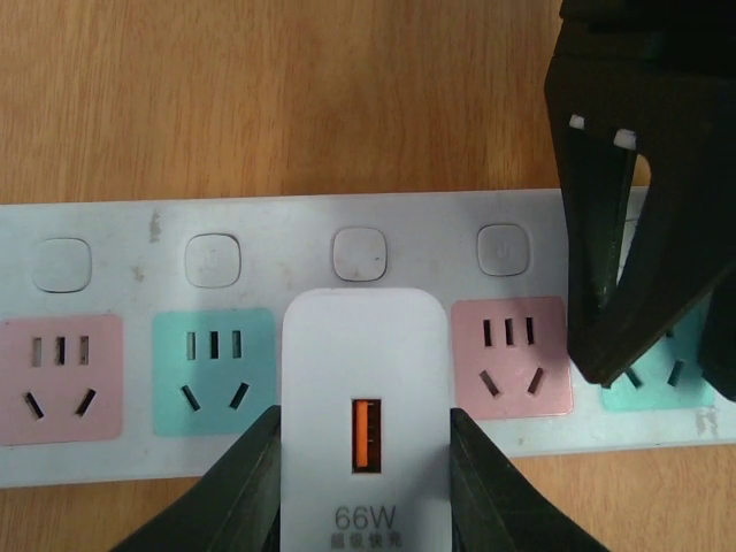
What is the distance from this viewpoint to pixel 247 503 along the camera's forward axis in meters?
0.065

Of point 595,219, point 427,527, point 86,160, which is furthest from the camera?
point 86,160

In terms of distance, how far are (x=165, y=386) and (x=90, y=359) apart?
0.022 m

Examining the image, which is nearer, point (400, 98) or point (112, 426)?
point (112, 426)

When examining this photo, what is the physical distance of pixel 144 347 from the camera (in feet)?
0.403

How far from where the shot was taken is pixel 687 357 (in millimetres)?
130

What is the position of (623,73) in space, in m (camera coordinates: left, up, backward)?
(-0.049, 0.037, -0.083)

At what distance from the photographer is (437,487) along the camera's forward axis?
7.5cm

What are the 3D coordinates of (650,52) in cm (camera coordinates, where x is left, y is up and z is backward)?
(-5.0, 3.8, -7.8)

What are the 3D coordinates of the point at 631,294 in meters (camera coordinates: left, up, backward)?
(-0.055, -0.005, -0.092)

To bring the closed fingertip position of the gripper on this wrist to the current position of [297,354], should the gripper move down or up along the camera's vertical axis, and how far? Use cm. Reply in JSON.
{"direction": "up", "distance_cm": 2.0}

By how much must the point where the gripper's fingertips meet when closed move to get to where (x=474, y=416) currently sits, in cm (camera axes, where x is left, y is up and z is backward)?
(-3.0, -0.7, -3.0)

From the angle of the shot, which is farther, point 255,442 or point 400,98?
point 400,98

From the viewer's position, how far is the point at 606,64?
3.50 inches

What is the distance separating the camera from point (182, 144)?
0.159 m

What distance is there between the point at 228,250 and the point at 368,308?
0.210 feet

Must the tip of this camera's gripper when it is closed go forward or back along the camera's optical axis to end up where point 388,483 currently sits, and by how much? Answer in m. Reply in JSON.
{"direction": "back", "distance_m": 0.020}

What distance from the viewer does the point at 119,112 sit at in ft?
0.523

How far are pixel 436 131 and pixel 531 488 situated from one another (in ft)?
0.430

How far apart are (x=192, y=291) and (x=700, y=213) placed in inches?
4.56

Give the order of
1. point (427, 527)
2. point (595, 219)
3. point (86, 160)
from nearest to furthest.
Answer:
point (427, 527), point (595, 219), point (86, 160)

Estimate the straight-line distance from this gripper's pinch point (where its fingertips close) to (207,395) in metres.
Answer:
0.051

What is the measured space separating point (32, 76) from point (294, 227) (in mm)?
118

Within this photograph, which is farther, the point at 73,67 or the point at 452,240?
the point at 73,67

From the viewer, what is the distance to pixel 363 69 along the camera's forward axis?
16.6 centimetres

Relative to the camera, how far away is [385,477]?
0.075m

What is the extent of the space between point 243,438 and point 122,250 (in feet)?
0.245
